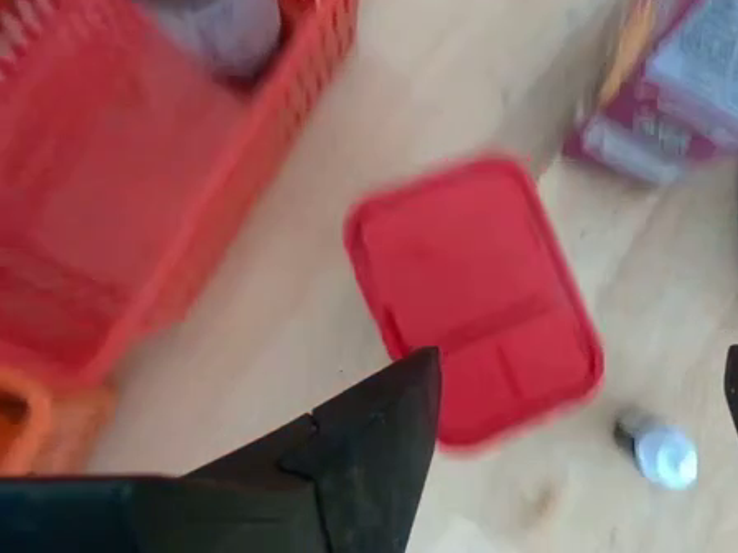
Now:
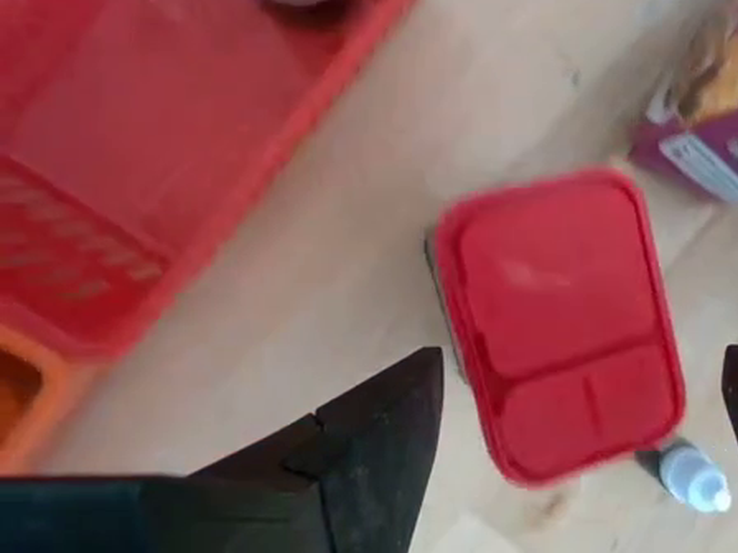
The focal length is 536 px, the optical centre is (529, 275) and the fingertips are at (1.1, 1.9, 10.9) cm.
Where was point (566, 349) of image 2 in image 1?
[470, 313]
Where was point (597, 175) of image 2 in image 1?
[485, 162]
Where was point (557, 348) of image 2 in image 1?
[465, 315]
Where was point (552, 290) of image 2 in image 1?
[451, 262]
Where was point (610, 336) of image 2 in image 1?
[510, 298]
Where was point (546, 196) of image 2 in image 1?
[436, 185]
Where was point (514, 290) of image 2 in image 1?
[416, 267]
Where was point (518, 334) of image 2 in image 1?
[425, 306]
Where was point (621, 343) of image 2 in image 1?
[527, 305]
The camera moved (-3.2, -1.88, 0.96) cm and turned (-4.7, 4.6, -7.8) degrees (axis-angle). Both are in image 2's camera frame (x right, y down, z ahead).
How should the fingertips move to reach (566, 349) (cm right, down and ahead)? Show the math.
In image 1: (470, 313)
Lens distortion: small
Without the rotation = (470, 313) rotated by (4.7, -4.6, 7.8) degrees = (425, 258)
Parallax in x = 425 - 566 = -141 px
Pixels from centre = 425 - 529 = -104 px
Depth = (focal length × move right - pixels from centre × move ahead) / parallax = (536 × (-3.2) - (-104) × 0.96) / (-141) = (-1715.2 - (-99.84)) / (-141) = -1615.36 / (-141) = 11.5 cm
Right of the camera = (x - centre x) × depth / focal length = (566 - 529) × 11.5 / 536 = 0.8 cm
Down from the camera = (y - centre y) × depth / focal length = (349 - 275) × 11.5 / 536 = 1.6 cm
Offset = (right, down, depth) - fingertips = (0.8, 1.6, 11.5) - (1.1, 1.9, 10.9) = (-0.3, -0.3, 0.6) cm
If I closed now, would that point be between the fingertips? maybe
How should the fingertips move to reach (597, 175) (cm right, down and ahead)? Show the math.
In image 1: (485, 162)
Lens distortion: small
Without the rotation = (485, 162) rotated by (4.7, -4.6, 7.8) degrees = (459, 106)
Parallax in x = 459 - 597 = -138 px
Pixels from centre = 459 - 529 = -70 px
Depth = (focal length × move right - pixels from centre × move ahead) / parallax = (536 × (-3.2) - (-70) × 0.96) / (-138) = (-1715.2 - (-67.2)) / (-138) = -1648 / (-138) = 11.9 cm
Right of the camera = (x - centre x) × depth / focal length = (597 - 529) × 11.9 / 536 = 1.5 cm
Down from the camera = (y - centre y) × depth / focal length = (175 - 275) × 11.9 / 536 = -2.2 cm
Offset = (right, down, depth) - fingertips = (1.5, -2.2, 11.9) - (1.1, 1.9, 10.9) = (0.4, -4.1, 1.0) cm
If I closed now, would that point be between the fingertips? no
